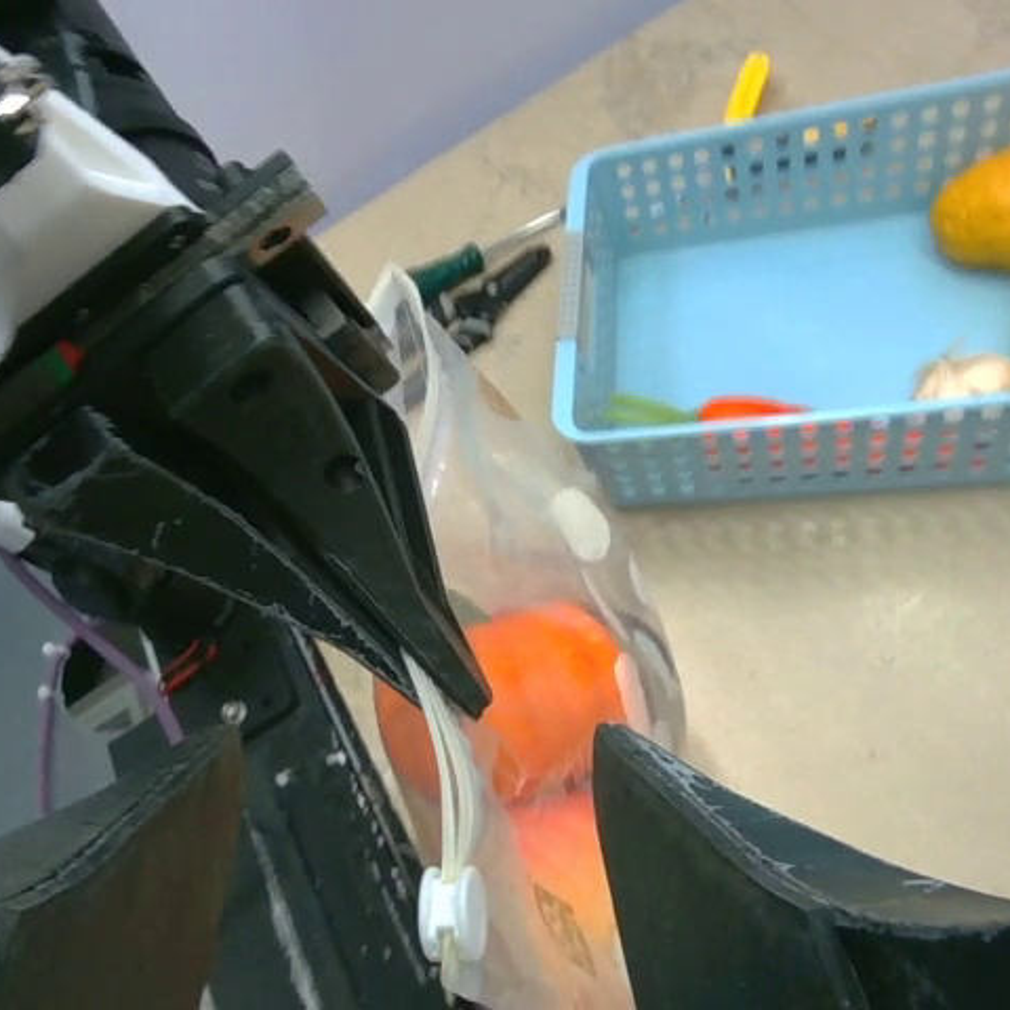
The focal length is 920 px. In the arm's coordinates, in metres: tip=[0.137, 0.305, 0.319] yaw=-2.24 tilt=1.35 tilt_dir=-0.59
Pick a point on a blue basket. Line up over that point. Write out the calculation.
Blue basket: pixel (865, 453)
Going straight down, the gripper lands at: (665, 986)
Gap right in the image ≈ 0.134 m
Gap up in the image ≈ 0.212 m
Image right, in the arm's axes = (cos(yaw), sin(yaw)) = (cos(-2.24), sin(-2.24)) = (-0.620, -0.784)
Image up, in the arm's axes = (-sin(yaw), cos(yaw)) = (0.784, -0.620)
Move = gap right * image right + gap up * image up = 0.134 * (-0.620, -0.784) + 0.212 * (0.784, -0.620) = (0.083, -0.236) m
Goal = tip + move = (0.137, 0.305) + (0.083, -0.236) = (0.220, 0.069) m
Distance to move = sqrt(0.083^2 + (-0.236)^2) = 0.250 m
Lined up already (within 0.02 m)? 0.250 >= 0.02, so no
